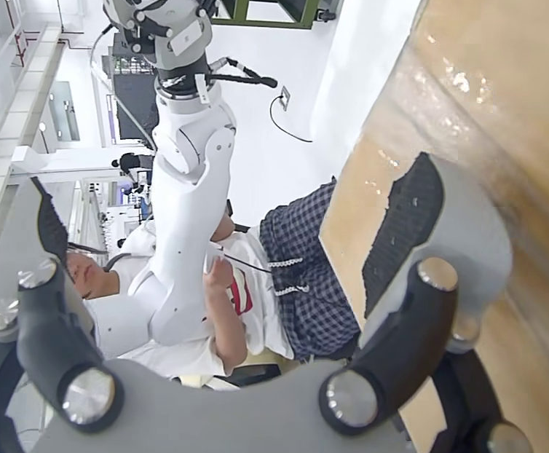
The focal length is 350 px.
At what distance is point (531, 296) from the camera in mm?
113

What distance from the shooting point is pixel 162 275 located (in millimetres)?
545

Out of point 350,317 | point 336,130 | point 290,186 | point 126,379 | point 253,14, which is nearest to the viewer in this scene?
point 126,379

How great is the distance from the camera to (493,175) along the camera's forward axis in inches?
4.58

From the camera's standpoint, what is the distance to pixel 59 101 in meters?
5.08

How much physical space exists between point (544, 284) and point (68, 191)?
19.919 ft

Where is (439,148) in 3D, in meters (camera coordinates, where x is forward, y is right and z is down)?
(0.135, 0.062, -0.029)

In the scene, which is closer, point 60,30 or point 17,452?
point 17,452

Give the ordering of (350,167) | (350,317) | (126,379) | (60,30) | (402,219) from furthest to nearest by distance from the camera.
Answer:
(60,30)
(350,317)
(350,167)
(402,219)
(126,379)

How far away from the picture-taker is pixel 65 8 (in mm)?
4658

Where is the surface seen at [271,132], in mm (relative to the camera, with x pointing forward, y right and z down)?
(2252, -34, -604)

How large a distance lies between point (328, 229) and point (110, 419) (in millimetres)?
182

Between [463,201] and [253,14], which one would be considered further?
[253,14]

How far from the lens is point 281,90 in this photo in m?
2.02

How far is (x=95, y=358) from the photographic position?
0.229ft

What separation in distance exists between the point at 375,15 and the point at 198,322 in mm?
518

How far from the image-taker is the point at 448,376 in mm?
84

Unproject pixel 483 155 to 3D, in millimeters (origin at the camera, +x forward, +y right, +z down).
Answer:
(118, 68, -23)

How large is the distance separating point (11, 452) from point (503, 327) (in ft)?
0.45

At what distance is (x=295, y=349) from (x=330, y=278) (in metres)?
0.22

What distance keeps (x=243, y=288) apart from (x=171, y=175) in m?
0.50

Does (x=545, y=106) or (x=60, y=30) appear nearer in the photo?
(x=545, y=106)

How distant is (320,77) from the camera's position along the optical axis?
1.58 meters
